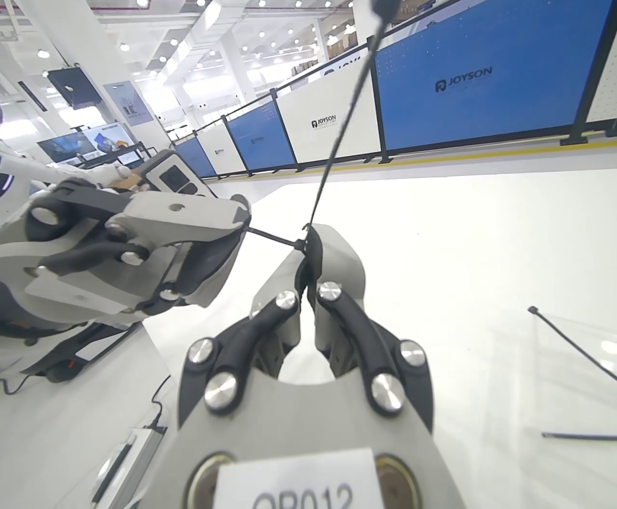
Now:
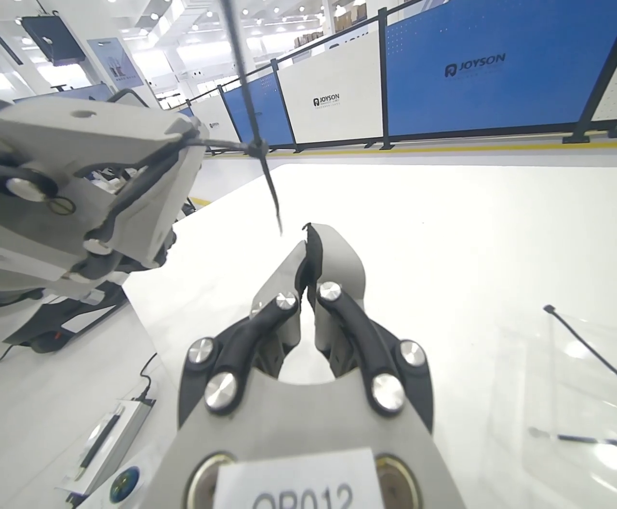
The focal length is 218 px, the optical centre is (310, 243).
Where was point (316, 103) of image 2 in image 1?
[314, 125]
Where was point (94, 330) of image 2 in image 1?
[107, 357]
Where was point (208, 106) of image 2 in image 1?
[213, 134]
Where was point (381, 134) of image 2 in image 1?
[378, 149]
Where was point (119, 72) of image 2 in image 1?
[131, 110]
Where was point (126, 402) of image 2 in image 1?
[137, 430]
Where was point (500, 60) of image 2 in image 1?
[487, 73]
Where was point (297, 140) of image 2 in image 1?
[298, 160]
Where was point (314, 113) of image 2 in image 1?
[312, 134]
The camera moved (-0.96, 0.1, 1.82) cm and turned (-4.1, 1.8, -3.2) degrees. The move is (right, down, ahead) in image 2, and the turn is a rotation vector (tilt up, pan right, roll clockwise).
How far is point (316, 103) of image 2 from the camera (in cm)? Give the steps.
Same point in image 1: (314, 125)
Lens distortion: small
Without the rotation = (314, 125) rotated by (4.1, -1.8, 3.2) degrees = (314, 104)
Disparity in x = 314 - 316 = -2 px, too small to triangulate
Depth by eye: about 253.5 cm
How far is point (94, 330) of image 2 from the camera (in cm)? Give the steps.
Same point in image 1: (107, 357)
Lens distortion: small
Without the rotation = (107, 357) rotated by (4.1, -1.8, 3.2) degrees = (95, 329)
Disparity in x = 95 - 94 = 1 px, too small to triangulate
Depth by eye: about 134.6 cm
